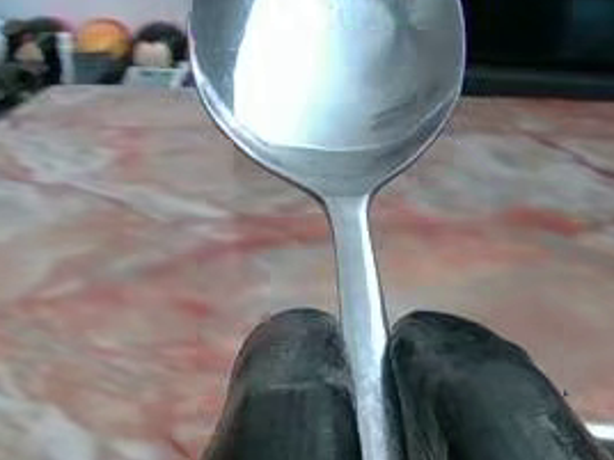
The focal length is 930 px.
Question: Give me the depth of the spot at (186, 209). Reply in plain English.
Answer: Roughly 586 mm.

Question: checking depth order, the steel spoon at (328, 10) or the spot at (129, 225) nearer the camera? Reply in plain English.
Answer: The steel spoon at (328, 10), it seems.

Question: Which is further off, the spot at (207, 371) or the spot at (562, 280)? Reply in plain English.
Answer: The spot at (562, 280), it's more distant.

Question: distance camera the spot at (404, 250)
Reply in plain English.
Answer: Depth: 527 mm.

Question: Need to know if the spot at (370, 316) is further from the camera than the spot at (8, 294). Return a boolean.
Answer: False

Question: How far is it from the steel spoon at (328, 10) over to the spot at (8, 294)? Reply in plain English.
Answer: Just about 377 mm.

